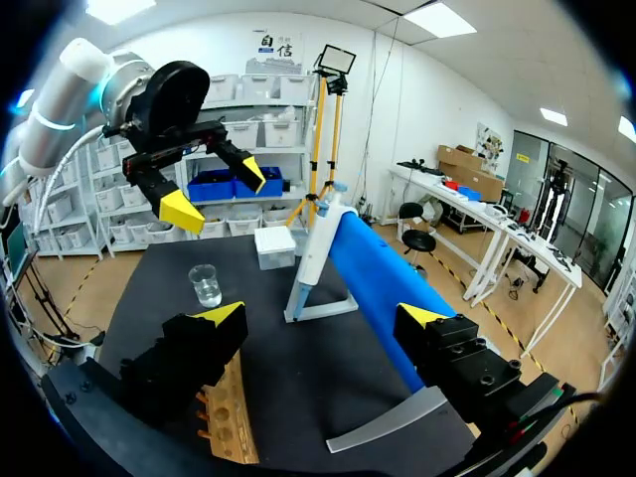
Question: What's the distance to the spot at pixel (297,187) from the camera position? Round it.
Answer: roughly 7 feet

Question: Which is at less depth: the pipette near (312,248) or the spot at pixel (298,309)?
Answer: the pipette near (312,248)

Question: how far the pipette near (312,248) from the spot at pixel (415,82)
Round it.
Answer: roughly 10 feet

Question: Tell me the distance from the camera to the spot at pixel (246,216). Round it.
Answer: roughly 7 feet

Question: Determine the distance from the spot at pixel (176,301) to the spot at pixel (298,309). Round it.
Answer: roughly 1 foot

